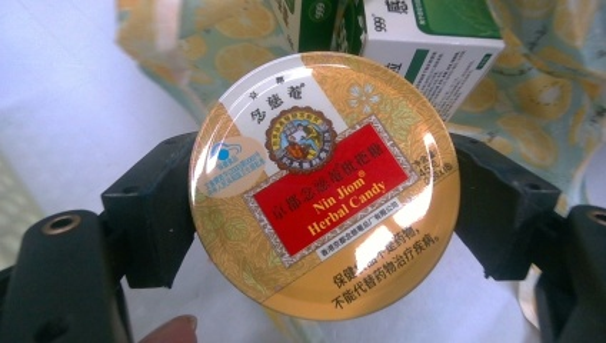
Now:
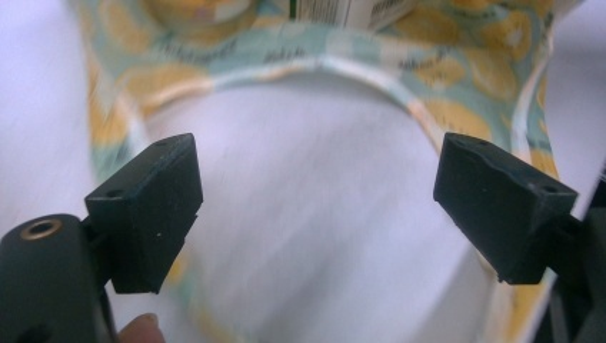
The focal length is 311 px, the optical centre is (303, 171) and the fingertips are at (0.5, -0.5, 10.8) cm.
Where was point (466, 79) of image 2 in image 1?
[514, 152]
